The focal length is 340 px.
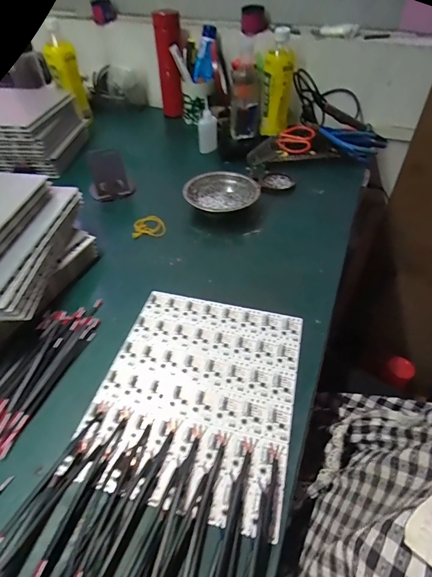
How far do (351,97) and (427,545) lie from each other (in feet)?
2.23

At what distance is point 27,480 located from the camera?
0.31 m

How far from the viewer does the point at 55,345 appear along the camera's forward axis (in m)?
0.40

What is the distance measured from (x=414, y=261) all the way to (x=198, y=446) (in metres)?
0.87

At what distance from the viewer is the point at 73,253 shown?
47.9 cm

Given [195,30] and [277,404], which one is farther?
[195,30]

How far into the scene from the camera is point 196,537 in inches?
10.91

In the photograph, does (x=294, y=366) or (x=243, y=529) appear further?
(x=294, y=366)

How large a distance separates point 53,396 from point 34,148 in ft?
1.60

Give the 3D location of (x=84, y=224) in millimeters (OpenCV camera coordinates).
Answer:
(-223, -108, 576)

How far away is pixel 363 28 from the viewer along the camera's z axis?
56.0 cm

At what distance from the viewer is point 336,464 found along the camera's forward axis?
0.33 m

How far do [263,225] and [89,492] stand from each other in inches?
16.56

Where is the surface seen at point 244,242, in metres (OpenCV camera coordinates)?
(0.045, -0.072, 0.539)

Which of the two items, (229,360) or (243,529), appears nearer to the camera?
(243,529)

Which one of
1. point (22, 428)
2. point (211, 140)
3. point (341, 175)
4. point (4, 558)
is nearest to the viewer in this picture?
point (4, 558)

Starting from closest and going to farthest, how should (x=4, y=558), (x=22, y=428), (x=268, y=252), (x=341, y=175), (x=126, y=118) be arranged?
(x=4, y=558)
(x=22, y=428)
(x=268, y=252)
(x=341, y=175)
(x=126, y=118)

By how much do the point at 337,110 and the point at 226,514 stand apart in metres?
0.66

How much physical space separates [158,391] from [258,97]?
0.63 metres

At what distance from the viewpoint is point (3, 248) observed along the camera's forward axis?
0.40 metres

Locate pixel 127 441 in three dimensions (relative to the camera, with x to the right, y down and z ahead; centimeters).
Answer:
(-8.6, 14.8, 32.9)

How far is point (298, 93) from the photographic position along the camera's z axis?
678 mm

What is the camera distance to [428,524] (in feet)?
0.57
